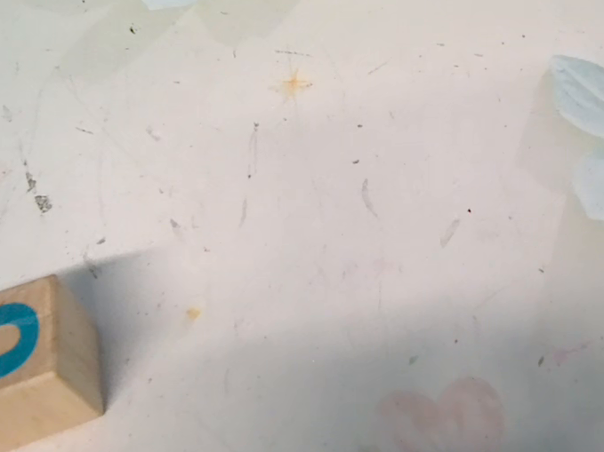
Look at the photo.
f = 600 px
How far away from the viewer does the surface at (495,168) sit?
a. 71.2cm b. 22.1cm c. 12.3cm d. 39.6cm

b.

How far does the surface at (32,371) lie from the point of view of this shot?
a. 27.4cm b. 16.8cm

b.

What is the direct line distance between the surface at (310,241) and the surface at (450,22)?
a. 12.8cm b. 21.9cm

a.

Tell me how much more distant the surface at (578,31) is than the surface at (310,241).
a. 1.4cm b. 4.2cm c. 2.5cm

b.

